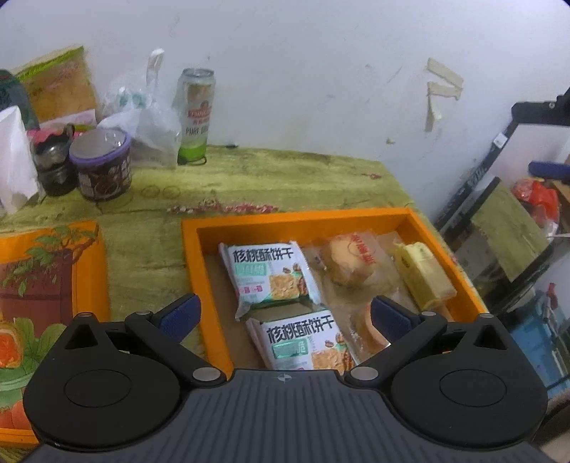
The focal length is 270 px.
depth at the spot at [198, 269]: 246mm
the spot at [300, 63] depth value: 420mm
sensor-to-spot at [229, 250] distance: 294mm
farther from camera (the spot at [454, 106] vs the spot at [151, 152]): The spot at [454, 106]
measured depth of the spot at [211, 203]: 389mm
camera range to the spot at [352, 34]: 392mm
